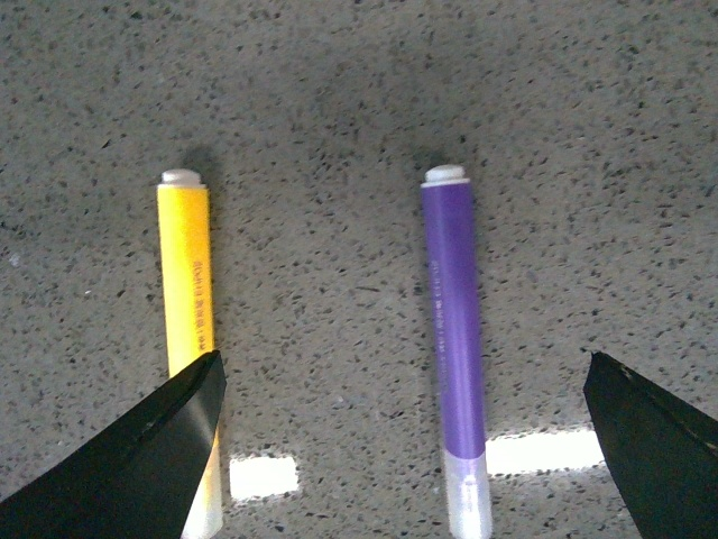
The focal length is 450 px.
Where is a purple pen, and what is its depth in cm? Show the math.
Position in the image: (453, 336)
Edge pixels: (435, 354), (480, 350)
Apparent span = sqrt((480 - 435)^2 + (354 - 350)^2) = 45 px
True span: about 1.4 cm
Depth = focal length * true span / apparent span = 450 * 1.4 / 45 = 14.0 cm
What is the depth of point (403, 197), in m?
0.15
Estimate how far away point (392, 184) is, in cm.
14.8
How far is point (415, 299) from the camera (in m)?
0.15
